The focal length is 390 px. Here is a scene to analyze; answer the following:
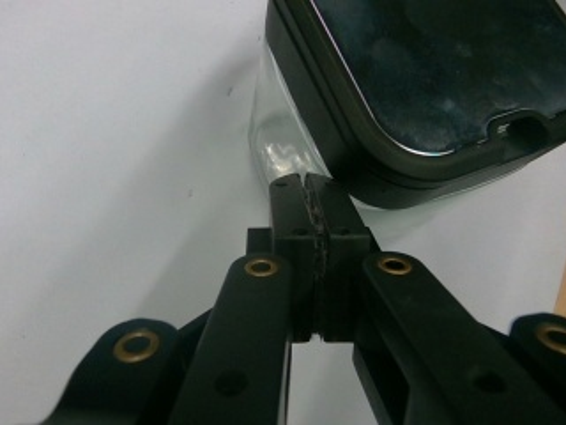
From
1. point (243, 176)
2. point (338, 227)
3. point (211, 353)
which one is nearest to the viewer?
point (211, 353)

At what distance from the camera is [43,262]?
0.465 feet

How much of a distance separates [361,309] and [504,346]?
2.8cm

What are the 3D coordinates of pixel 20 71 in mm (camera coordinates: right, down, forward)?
(-115, -62, 165)

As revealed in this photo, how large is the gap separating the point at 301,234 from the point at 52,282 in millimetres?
107

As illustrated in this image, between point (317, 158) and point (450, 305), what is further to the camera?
point (317, 158)

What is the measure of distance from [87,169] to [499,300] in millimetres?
186

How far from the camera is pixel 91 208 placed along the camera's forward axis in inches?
5.97

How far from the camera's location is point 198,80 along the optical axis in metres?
0.180

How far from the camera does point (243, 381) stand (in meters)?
0.052

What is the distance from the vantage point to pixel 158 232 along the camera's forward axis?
0.503 feet

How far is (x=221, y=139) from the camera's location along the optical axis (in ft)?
0.564

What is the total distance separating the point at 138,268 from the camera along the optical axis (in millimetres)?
147

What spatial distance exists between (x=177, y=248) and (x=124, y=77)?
0.085 m

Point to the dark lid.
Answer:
(441,80)

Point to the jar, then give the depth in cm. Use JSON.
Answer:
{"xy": [290, 147], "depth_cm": 14.5}

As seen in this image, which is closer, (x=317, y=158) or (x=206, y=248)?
(x=317, y=158)

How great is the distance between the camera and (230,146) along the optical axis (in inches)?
6.76

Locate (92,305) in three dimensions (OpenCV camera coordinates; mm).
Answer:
(-70, 34, 140)
